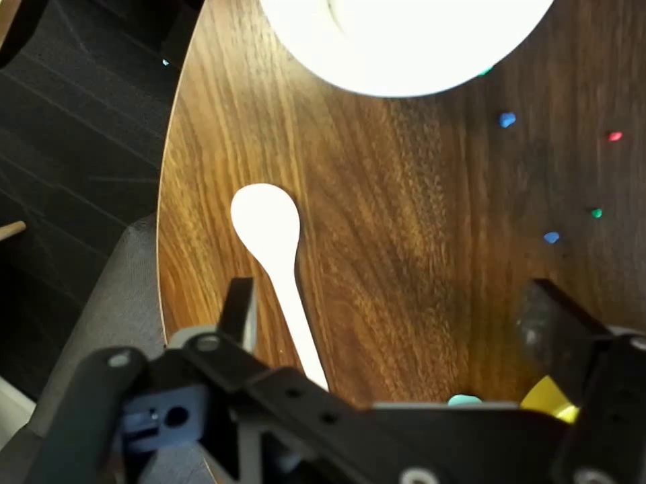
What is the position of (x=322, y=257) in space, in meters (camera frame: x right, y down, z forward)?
(0.000, 0.009, 0.295)

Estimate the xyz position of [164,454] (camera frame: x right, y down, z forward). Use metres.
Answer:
(-0.410, 0.549, 1.250)

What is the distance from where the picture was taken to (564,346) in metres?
0.137

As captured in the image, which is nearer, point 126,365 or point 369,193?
point 126,365

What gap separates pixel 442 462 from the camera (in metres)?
0.079

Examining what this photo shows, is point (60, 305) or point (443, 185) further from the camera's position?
point (60, 305)

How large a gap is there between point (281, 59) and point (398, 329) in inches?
6.74

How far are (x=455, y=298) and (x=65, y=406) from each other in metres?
0.242

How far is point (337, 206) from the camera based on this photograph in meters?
0.283

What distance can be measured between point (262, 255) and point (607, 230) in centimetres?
19.0

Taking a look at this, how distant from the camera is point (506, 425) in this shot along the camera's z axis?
0.094 metres

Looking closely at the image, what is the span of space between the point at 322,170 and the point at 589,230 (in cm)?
14.9

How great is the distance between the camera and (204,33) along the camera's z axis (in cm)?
25.7

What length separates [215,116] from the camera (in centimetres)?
27.1

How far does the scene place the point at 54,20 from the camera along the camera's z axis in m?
1.297

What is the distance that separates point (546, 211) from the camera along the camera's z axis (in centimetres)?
27.5

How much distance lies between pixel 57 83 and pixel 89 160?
227mm

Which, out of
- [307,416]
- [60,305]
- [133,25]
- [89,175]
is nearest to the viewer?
[307,416]

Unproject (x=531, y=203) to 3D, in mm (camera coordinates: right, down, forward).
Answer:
(112, -21, 274)

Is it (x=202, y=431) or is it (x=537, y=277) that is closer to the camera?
(x=202, y=431)

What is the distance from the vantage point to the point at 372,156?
10.70 inches

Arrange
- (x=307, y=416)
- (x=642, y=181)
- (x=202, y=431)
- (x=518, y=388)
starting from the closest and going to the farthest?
1. (x=307, y=416)
2. (x=202, y=431)
3. (x=642, y=181)
4. (x=518, y=388)

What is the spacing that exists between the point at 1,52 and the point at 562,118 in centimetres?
57.6
